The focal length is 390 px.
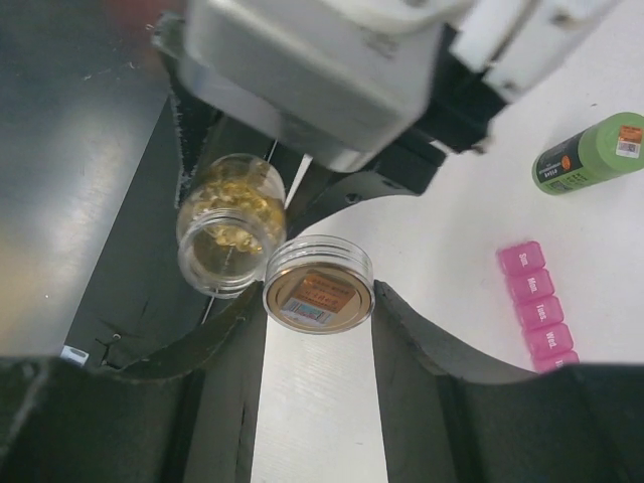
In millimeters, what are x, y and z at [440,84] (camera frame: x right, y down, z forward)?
(20, -28, 67)

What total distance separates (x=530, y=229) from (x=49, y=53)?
0.565 meters

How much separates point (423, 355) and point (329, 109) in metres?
0.052

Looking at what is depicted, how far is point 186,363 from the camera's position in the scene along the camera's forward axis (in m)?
0.075

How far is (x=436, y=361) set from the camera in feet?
0.249

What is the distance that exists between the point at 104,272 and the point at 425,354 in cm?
42.8

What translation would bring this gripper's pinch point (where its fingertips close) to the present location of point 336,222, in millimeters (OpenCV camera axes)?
(16, -43, 271)

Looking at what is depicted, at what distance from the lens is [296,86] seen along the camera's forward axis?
0.219 feet

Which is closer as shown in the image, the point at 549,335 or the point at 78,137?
the point at 549,335

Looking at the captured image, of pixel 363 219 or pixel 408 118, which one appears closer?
pixel 408 118

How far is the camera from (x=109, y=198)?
0.428m

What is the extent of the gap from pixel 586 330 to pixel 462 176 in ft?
0.677

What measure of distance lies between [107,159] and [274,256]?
37.1cm

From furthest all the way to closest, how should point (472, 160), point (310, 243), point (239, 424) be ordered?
point (472, 160), point (310, 243), point (239, 424)

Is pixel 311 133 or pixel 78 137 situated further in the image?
pixel 78 137

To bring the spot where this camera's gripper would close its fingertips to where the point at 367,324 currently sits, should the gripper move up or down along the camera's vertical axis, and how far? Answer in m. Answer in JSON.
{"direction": "down", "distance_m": 0.064}

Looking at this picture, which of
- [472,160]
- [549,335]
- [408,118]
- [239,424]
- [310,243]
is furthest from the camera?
[472,160]

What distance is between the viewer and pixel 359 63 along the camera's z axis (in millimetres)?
62

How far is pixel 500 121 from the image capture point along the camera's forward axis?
422 mm

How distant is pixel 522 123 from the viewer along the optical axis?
42.1cm

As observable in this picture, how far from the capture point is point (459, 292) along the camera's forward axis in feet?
1.356

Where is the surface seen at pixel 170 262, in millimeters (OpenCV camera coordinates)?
(-164, 16, 422)

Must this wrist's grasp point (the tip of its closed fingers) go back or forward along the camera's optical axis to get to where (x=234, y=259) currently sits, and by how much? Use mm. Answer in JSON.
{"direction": "forward", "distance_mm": 24}

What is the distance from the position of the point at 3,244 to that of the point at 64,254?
71 mm

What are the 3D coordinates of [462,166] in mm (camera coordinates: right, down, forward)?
(149, -86, 420)

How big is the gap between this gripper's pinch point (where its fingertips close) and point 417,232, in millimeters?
289

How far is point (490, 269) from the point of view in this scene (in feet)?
1.356
